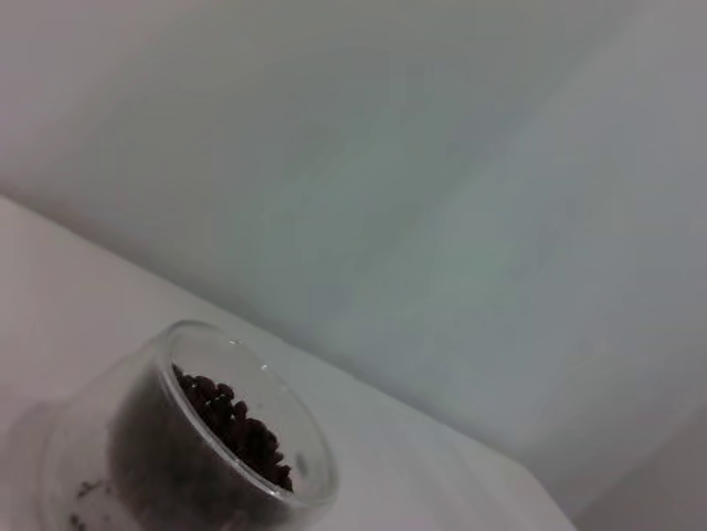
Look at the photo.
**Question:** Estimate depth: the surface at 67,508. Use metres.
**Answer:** about 0.250 m

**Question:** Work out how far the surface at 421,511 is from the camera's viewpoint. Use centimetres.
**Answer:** about 52.0 cm

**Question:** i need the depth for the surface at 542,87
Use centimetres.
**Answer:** about 53.9 cm

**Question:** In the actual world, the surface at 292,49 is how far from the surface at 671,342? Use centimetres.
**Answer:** about 70.5 cm

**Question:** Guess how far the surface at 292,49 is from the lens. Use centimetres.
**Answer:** about 43.1 cm

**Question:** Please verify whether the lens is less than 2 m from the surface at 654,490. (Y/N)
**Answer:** Y

